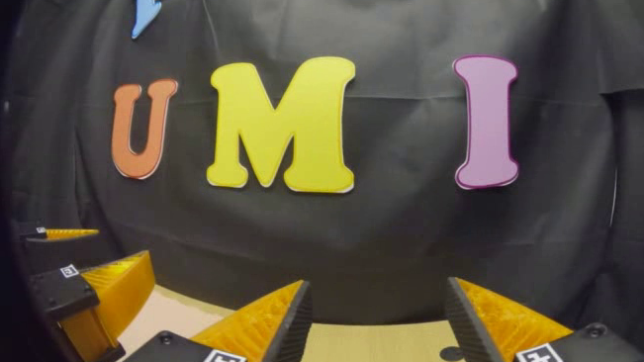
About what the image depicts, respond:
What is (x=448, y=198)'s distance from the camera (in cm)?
64.8

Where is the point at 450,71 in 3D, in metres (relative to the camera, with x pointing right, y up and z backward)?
(0.272, 0.269, -0.624)

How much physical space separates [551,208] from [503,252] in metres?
0.17

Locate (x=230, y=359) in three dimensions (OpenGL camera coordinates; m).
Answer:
(-0.028, -0.057, -0.076)

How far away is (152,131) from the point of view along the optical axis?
772 millimetres

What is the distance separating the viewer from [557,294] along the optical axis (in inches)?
24.95

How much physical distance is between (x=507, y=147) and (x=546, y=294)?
454 millimetres

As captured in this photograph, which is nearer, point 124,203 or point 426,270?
point 426,270

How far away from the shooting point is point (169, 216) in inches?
31.20

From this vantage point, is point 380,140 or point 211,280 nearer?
point 380,140

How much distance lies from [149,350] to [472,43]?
0.78 metres

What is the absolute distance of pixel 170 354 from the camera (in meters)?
0.07

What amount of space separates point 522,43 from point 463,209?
469 millimetres

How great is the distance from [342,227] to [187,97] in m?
0.53

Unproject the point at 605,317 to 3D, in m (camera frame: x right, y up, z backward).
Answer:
(0.797, -0.480, -0.585)

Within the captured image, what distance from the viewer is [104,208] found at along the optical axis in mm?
836

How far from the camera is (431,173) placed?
0.64m

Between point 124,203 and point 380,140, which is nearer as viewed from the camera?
point 380,140

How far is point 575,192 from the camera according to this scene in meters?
0.61

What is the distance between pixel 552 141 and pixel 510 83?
186 millimetres

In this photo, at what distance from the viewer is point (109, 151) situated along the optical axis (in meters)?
0.81
